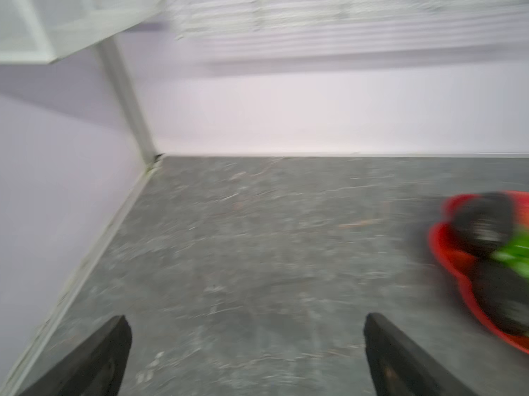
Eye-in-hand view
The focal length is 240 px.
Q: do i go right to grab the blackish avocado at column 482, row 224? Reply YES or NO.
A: YES
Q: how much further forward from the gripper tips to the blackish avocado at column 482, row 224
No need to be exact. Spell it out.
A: seventeen centimetres
